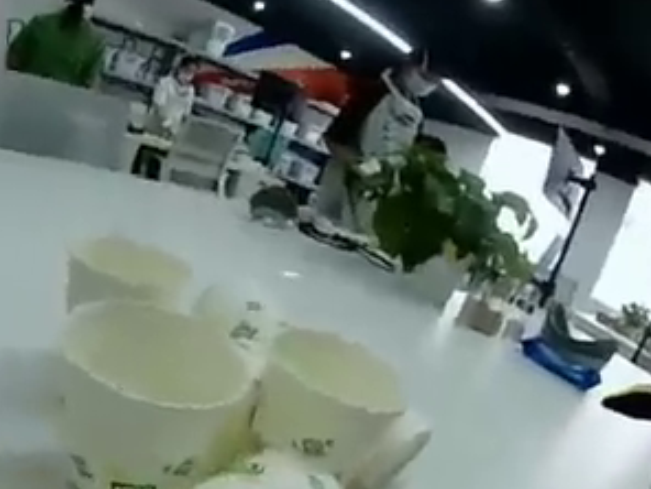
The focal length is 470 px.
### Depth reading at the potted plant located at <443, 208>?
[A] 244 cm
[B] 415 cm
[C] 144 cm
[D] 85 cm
D

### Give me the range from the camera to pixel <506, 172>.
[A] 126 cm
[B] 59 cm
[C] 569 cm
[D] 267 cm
C

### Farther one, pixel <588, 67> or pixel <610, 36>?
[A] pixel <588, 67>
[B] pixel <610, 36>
A

